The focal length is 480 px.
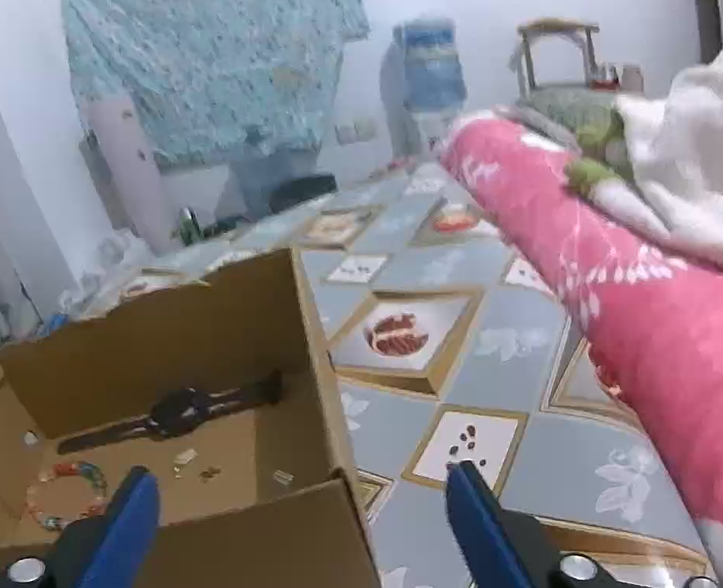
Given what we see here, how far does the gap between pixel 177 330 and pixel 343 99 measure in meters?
1.719

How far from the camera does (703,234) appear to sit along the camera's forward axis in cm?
34.2

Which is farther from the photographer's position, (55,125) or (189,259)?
(55,125)

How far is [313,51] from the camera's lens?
1.756 metres

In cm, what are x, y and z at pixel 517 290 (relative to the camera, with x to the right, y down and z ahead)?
(13.9, -0.6, 41.2)

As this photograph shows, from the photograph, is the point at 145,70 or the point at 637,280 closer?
the point at 637,280

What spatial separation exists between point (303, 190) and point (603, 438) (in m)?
1.580

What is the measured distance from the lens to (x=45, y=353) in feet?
1.130

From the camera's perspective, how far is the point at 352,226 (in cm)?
63.7

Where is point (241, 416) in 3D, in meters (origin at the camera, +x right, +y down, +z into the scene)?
(-0.097, 0.098, 0.370)

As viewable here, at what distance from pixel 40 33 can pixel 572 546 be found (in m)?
2.260

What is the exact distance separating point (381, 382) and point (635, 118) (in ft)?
1.346

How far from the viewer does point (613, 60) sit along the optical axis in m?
1.732

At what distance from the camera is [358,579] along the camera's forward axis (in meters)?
0.207

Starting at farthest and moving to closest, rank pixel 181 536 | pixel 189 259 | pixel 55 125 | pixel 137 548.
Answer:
pixel 55 125
pixel 189 259
pixel 181 536
pixel 137 548

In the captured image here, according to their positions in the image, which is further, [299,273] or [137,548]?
[299,273]

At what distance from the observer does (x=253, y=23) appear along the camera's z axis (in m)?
1.674

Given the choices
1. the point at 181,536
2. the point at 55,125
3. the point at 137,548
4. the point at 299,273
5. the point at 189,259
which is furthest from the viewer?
the point at 55,125

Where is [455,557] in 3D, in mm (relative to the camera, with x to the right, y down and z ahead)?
(55, 140, 228)

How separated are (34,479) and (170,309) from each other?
0.691 ft

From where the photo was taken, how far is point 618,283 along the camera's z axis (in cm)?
35.8

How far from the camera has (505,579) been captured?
72 millimetres

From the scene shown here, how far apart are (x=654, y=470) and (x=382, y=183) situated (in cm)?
59.0
